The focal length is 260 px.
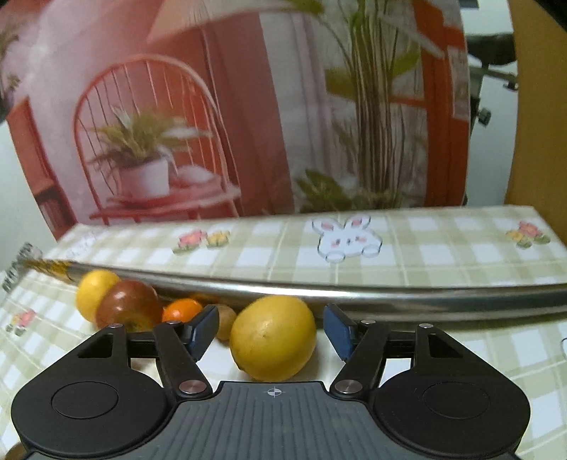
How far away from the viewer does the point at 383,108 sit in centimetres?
40.3

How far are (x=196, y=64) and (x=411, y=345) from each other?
20.64 inches

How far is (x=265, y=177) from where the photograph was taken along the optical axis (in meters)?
0.531

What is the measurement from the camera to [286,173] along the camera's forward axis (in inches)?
20.43

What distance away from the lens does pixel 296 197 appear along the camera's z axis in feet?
1.801

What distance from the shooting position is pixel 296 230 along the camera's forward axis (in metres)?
0.322

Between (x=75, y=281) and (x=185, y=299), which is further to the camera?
(x=75, y=281)

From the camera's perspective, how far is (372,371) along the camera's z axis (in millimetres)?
64

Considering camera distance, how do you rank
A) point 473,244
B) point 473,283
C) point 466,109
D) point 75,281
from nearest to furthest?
point 473,283, point 473,244, point 75,281, point 466,109

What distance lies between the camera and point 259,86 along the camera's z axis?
16.37 inches

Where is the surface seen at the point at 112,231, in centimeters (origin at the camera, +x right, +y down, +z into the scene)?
(-29.6, -3.1, 43.0)

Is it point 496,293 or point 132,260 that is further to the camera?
point 132,260

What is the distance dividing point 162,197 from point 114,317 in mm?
458

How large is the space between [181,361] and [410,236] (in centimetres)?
27.6

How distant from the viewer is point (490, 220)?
261mm

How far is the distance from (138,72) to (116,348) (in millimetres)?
555

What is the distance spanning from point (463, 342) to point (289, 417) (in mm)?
181

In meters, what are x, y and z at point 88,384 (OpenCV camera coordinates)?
(-0.045, 0.033, 0.047)

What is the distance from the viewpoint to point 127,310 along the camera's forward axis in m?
0.184

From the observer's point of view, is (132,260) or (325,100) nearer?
(132,260)

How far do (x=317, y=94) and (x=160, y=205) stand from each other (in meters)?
0.431

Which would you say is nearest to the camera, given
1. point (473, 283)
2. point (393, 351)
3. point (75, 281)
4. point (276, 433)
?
point (276, 433)

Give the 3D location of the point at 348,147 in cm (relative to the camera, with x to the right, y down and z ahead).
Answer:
(14.4, -19.2, 46.4)
